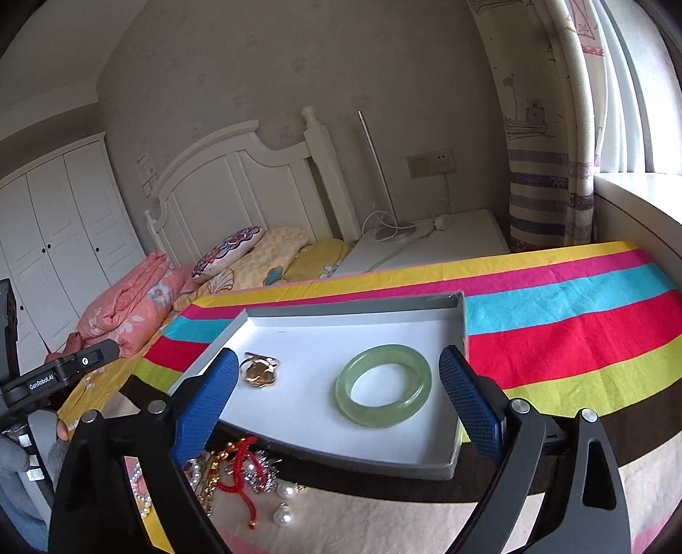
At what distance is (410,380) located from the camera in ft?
0.684

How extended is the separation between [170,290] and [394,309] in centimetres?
120.3

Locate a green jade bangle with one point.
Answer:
(384, 385)

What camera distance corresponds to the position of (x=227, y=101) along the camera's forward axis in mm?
1017

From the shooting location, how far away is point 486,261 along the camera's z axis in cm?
32.9

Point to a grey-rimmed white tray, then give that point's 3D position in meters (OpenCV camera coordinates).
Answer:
[294, 414], at (-0.041, 0.121, 0.214)

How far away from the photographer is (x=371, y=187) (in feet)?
3.357

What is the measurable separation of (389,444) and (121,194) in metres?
2.645

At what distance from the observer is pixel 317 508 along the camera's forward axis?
5.14 inches

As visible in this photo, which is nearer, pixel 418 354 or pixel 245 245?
pixel 418 354

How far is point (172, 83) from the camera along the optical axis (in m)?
1.037

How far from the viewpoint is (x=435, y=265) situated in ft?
1.200

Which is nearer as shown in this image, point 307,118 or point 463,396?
point 463,396

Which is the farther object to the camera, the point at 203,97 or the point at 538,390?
the point at 203,97

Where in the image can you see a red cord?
[239,471]

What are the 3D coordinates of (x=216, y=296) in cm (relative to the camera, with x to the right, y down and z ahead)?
(-28.0, 4.4, 56.2)

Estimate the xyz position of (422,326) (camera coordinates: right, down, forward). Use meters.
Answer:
(0.082, 0.050, 0.262)

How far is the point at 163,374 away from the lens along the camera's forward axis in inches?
13.33

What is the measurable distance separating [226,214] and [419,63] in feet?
3.761

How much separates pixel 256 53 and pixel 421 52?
0.708 m
